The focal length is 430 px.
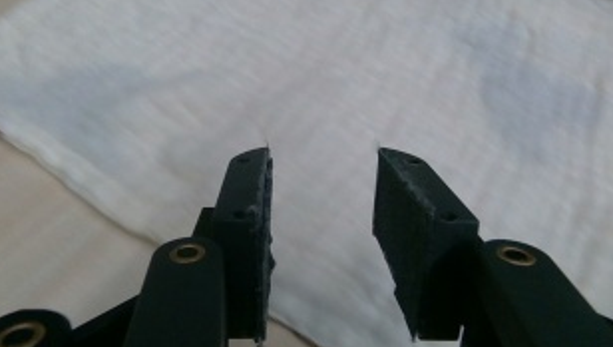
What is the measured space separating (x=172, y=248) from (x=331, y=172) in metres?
0.116

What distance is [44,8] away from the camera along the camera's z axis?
212 millimetres

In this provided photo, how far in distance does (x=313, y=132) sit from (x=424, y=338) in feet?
0.394

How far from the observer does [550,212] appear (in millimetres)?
184

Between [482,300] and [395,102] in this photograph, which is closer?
[482,300]

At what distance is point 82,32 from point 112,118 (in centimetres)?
5.7

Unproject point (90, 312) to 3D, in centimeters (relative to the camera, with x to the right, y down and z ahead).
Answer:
(-7.5, 4.8, 14.8)

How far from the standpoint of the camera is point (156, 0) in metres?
0.222

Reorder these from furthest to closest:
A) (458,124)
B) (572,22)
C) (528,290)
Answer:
(572,22)
(458,124)
(528,290)

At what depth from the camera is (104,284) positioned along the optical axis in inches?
6.01

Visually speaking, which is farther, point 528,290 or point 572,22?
point 572,22

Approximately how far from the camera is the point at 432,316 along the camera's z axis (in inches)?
3.22

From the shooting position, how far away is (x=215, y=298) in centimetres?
6.1

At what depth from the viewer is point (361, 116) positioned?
0.652 ft

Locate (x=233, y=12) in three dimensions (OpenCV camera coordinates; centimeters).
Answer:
(-3.8, -8.4, 22.3)

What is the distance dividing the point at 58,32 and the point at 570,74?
0.259 m

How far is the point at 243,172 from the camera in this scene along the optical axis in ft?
0.304

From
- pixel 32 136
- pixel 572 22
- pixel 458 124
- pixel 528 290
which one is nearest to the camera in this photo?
pixel 528 290

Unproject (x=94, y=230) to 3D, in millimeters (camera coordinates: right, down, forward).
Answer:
(-81, 22, 161)

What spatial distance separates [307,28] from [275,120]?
61mm

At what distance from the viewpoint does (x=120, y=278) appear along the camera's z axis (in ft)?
0.506

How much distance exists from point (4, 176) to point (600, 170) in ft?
0.832
